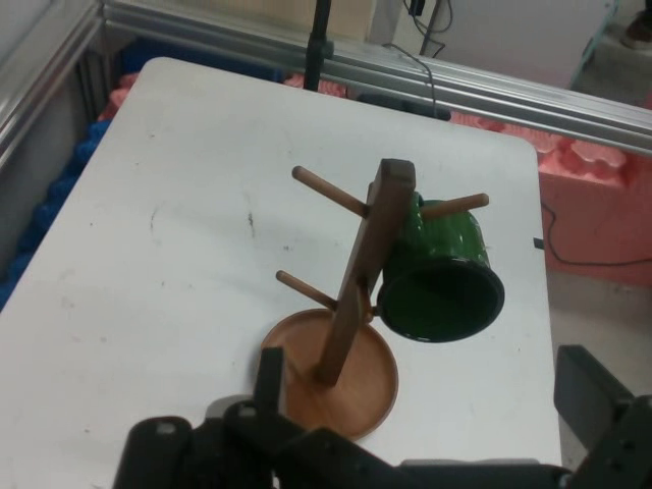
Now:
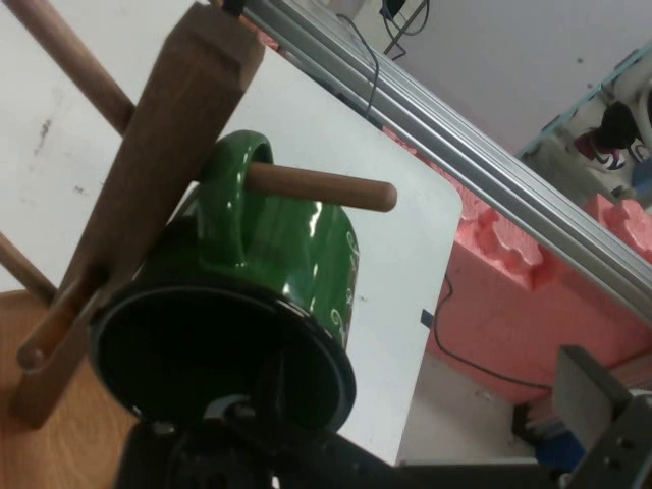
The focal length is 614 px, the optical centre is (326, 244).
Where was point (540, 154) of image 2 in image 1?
[597, 60]
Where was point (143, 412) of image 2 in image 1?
[411, 334]
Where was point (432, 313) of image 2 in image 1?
[542, 238]
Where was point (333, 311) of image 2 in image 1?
[479, 255]
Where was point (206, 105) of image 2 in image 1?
[401, 197]
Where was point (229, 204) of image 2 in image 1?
[419, 227]
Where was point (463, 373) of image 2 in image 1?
[597, 278]
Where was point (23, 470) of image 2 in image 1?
[336, 410]
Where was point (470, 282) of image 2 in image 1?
[571, 201]
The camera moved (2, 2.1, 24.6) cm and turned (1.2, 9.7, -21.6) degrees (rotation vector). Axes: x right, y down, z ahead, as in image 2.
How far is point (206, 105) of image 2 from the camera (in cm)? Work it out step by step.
In image 1: (401, 197)
Lens distortion: small
With the camera's turn undone = (401, 197) rotated by (-1.2, -9.7, 21.6) degrees = (309, 221)
Shift in y = 221 - 105 = 116 px
Pixels from centre = 221 - 244 = -23 px
Depth = (focal length * move down - pixels from centre * move ahead) / shift = (614 * 2.1 - (-23) * 24.6) / 116 = (1289.4 - (-565.8)) / 116 = 1855.2 / 116 = 16.0 cm
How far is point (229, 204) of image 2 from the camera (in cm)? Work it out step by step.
In image 1: (419, 227)
Lens distortion: small
With the camera's turn undone = (419, 227) rotated by (-1.2, -9.7, 21.6) degrees = (314, 255)
Shift in x = 314 - 229 = 85 px
Pixels from centre = 314 - 326 = -12 px
Depth = (focal length * move right - pixels from centre * move ahead) / shift = (614 * 2 - (-12) * 24.6) / 85 = (1228 - (-295.2)) / 85 = 1523.2 / 85 = 17.9 cm
